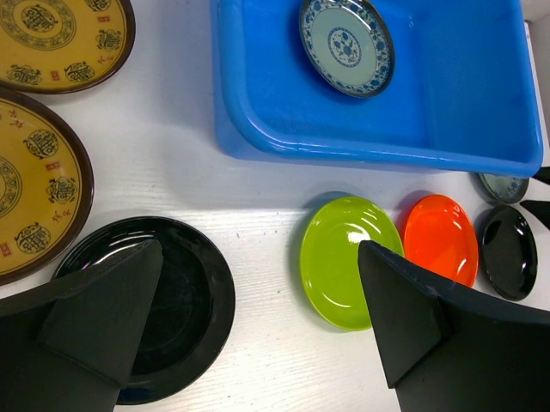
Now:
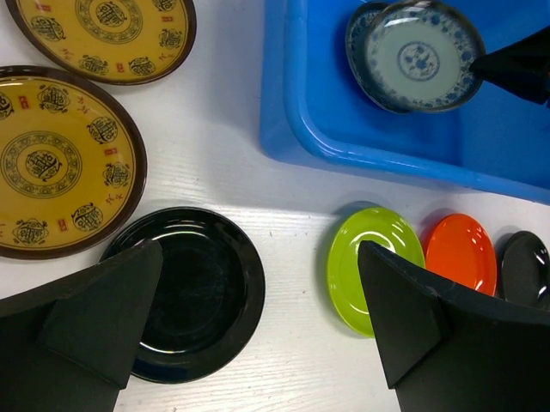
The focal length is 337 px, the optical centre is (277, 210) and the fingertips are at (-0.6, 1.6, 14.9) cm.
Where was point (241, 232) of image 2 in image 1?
[203, 237]
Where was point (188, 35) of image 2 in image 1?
[127, 35]
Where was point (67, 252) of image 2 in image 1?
[13, 278]
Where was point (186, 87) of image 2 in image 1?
[132, 90]
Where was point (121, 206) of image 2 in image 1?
[69, 223]
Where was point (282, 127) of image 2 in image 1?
[230, 124]
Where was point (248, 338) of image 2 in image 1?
[221, 346]
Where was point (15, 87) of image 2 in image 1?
out of view
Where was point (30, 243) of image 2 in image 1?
out of view
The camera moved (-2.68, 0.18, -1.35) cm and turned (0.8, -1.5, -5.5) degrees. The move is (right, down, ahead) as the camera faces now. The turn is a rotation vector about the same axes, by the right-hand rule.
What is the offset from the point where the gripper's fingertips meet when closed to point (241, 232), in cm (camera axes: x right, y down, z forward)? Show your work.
Match in image 1: (203, 237)
Lens distortion: small
With the camera's turn undone = (203, 237) rotated by (-0.8, 1.5, 5.5) degrees = (210, 235)
Parallax in x = 210 − 241 = -31 px
Pixels from centre = 210 − 277 = -67 px
Depth = (focal length × move right − pixels from centre × move ahead) / parallax = (337 × (-2.68) − (-67) × (-1.35)) / (-31) = (-903.16 − 90.45) / (-31) = -993.61 / (-31) = 32.1 cm
Right of the camera = (x − centre x) × depth / focal length = (241 − 277) × 32.1 / 337 = -3.4 cm
Down from the camera = (y − centre y) × depth / focal length = (232 − 210) × 32.1 / 337 = 2.1 cm
From the fingertips = (right, down, depth) − fingertips = (-3.4, 2.1, 32.1) − (-0.6, 1.6, 14.9) = (-2.8, 0.5, 17.2) cm
Between the fingers? no
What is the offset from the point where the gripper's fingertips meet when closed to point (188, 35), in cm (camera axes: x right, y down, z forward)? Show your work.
Match in image 1: (127, 35)
Lens distortion: small
With the camera's turn undone = (127, 35) rotated by (-0.8, 1.5, 5.5) degrees = (155, 30)
Parallax in x = 155 − 188 = -33 px
Pixels from centre = 155 − 277 = -122 px
Depth = (focal length × move right − pixels from centre × move ahead) / parallax = (337 × (-2.68) − (-122) × (-1.35)) / (-33) = (-903.16 − 164.7) / (-33) = -1067.86 / (-33) = 32.4 cm
Right of the camera ≈ -8.6 cm
Down from the camera ≈ -17.0 cm
From the fingertips = (right, down, depth) − fingertips = (-8.6, -17.0, 32.4) − (-0.6, 1.6, 14.9) = (-8.0, -18.6, 17.5) cm
Between the fingers? no
